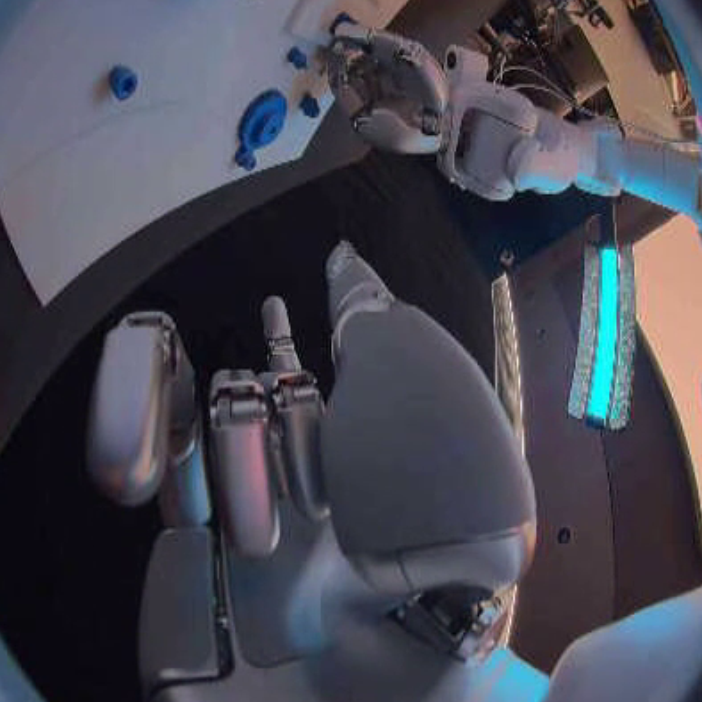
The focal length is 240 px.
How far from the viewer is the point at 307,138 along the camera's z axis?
33.0 centimetres

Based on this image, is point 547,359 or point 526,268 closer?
point 547,359

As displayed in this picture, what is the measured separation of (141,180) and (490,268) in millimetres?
2823

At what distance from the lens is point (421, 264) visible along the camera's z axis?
1.479 m

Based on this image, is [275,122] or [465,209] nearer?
[275,122]

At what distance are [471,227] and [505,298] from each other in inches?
27.39

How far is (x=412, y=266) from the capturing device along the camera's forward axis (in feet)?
4.572

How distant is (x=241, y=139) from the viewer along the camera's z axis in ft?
0.649

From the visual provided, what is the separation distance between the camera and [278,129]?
221 mm

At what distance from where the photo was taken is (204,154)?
0.581ft

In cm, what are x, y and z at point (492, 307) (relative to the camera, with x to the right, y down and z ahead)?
(152.0, -37.0, 231.7)

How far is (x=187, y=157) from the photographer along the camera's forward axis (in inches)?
6.39

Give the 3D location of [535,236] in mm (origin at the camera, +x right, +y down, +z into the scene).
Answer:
(2058, -1010, 2112)

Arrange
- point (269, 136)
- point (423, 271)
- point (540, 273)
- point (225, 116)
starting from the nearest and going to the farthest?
point (225, 116), point (269, 136), point (423, 271), point (540, 273)

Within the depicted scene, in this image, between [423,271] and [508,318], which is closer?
[423,271]

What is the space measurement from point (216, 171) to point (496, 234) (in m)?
2.759

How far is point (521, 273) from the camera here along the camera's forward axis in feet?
7.369

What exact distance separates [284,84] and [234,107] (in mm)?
64

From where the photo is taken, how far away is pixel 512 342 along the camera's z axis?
198.7 centimetres

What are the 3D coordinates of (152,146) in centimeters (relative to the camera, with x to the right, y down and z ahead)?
(-14.9, -12.4, 11.8)

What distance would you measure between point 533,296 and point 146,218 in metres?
2.788

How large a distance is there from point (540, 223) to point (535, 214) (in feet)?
0.339

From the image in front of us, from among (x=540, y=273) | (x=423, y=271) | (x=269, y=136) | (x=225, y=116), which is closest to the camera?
(x=225, y=116)
